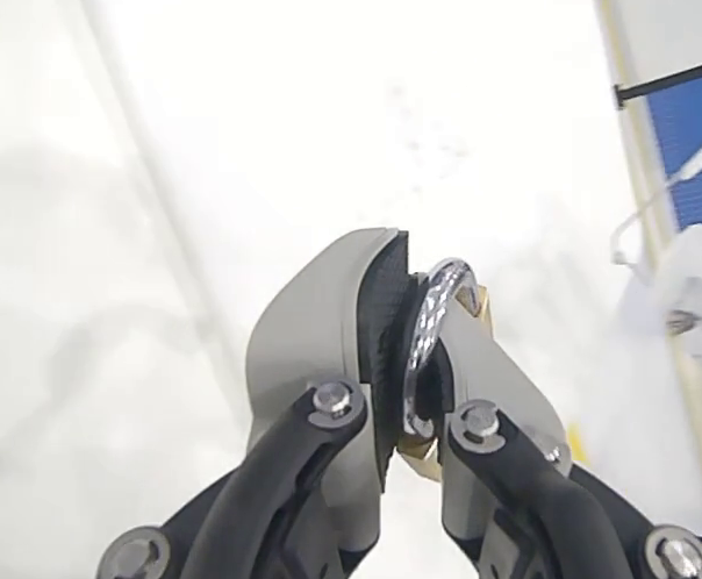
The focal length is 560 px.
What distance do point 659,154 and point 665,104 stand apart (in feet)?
0.907

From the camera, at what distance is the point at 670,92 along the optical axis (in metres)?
2.751

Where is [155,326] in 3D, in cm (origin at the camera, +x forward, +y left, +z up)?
(19.4, 6.5, -1.2)

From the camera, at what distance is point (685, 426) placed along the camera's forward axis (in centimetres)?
331.7

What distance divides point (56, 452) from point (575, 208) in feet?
1.546

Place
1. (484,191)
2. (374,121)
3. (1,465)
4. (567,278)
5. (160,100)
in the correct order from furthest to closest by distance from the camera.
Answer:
(567,278) → (484,191) → (374,121) → (160,100) → (1,465)

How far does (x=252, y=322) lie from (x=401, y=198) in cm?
11.8

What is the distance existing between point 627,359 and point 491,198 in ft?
8.458

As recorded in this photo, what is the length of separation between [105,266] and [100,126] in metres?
0.045

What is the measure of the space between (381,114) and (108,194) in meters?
0.155

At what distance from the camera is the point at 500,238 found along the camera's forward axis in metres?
0.384

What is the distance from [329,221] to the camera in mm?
260

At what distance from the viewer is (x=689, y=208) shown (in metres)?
2.932

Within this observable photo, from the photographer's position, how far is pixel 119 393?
7.23 inches

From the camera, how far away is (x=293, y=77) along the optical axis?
0.812ft

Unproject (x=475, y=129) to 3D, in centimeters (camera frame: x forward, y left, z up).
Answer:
(36.7, -8.4, 10.8)

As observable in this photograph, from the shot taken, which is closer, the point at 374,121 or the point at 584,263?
the point at 374,121

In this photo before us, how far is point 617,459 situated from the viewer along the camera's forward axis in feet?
7.858

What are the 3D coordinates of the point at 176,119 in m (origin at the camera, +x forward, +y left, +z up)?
(0.205, 0.062, 0.061)

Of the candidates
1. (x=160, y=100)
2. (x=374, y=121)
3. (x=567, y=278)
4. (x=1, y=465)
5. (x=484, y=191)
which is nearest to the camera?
(x=1, y=465)

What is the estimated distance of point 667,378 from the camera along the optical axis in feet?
10.171

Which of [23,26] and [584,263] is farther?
[584,263]
